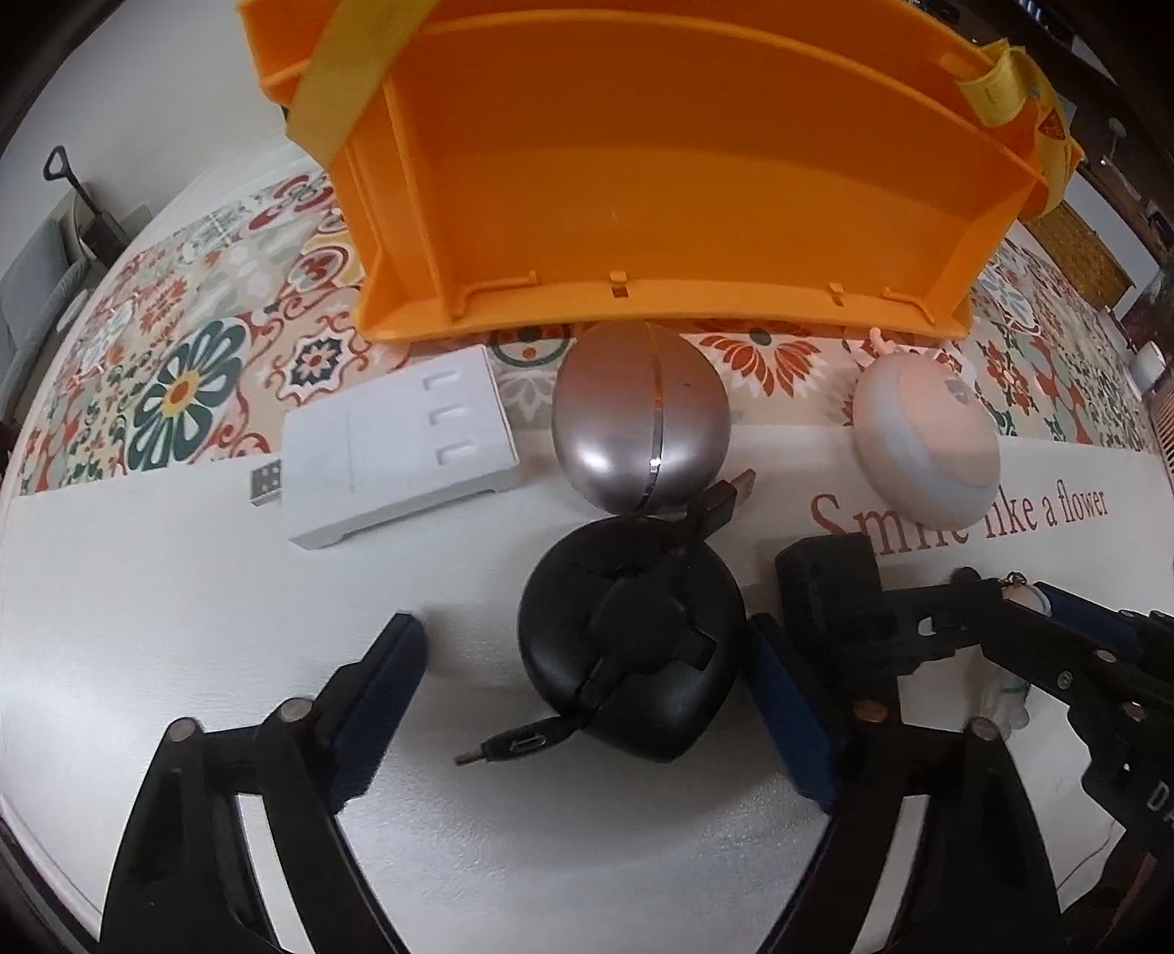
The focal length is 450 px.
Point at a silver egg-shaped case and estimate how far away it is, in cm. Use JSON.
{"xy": [639, 426], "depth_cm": 11.4}
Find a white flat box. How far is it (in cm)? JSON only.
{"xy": [400, 452], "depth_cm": 12.4}
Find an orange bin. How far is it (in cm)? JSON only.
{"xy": [661, 169], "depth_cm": 10.9}
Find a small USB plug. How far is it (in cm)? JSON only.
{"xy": [266, 485], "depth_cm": 12.0}
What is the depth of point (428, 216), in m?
0.106
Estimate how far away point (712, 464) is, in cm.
12.0
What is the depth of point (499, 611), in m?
0.121
